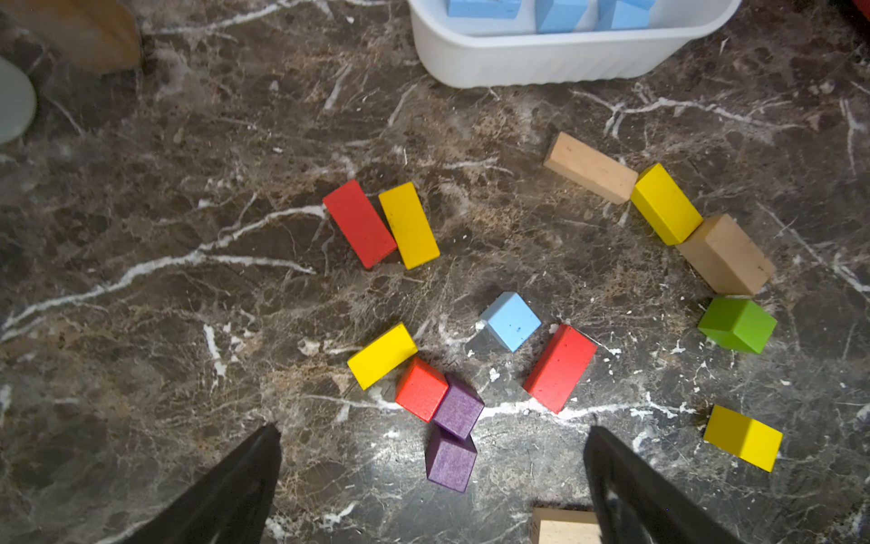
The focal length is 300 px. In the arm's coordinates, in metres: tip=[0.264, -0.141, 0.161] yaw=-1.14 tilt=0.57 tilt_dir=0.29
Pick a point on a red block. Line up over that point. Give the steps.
Red block: pixel (364, 229)
Spot straight below the gripper: (417, 362)
Gap right in the image ≈ -0.041 m
Gap up in the image ≈ 0.093 m
Image right, in the arm's axes = (cos(yaw), sin(yaw)) = (cos(-1.14), sin(-1.14)) = (0.418, -0.909)
Image up, in the arm's axes = (-sin(yaw), cos(yaw)) = (0.909, 0.418)
Move = gap right × image right + gap up × image up = -0.041 × (0.418, -0.909) + 0.093 × (0.909, 0.418) = (0.067, 0.076) m
Goal = tip + move = (0.264, -0.141) + (0.067, 0.076) = (0.331, -0.065) m
Length of the move = √(0.067² + 0.076²) = 0.101 m
Lined up before the move (within 0.02 m)? 0.101 ≥ 0.02, so no
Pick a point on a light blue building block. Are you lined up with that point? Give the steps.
Light blue building block: pixel (512, 320)
Spot straight below the gripper: (417, 362)
Gap right in the image ≈ 0.069 m
Gap up in the image ≈ 0.028 m
Image right, in the arm's axes = (cos(yaw), sin(yaw)) = (cos(-1.14), sin(-1.14)) = (0.418, -0.909)
Image up, in the arm's axes = (-sin(yaw), cos(yaw)) = (0.909, 0.418)
Move = gap right × image right + gap up × image up = 0.069 × (0.418, -0.909) + 0.028 × (0.909, 0.418) = (0.054, -0.051) m
Goal = tip + move = (0.264, -0.141) + (0.054, -0.051) = (0.318, -0.192) m
Length of the move = √(0.054² + (-0.051)²) = 0.074 m
Lined up (within 0.02 m)? 0.074 ≥ 0.02, so no
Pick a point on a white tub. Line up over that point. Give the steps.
White tub: pixel (472, 51)
Spot straight below the gripper: (417, 362)
Gap right in the image ≈ 0.035 m
Gap up in the image ≈ 0.198 m
Image right, in the arm's axes = (cos(yaw), sin(yaw)) = (cos(-1.14), sin(-1.14)) = (0.418, -0.909)
Image up, in the arm's axes = (-sin(yaw), cos(yaw)) = (0.909, 0.418)
Move = gap right × image right + gap up × image up = 0.035 × (0.418, -0.909) + 0.198 × (0.909, 0.418) = (0.195, 0.051) m
Goal = tip + move = (0.264, -0.141) + (0.195, 0.051) = (0.459, -0.090) m
Length of the move = √(0.195² + 0.051²) = 0.202 m
Lined up before the move (within 0.02 m)? 0.202 ≥ 0.02, so no
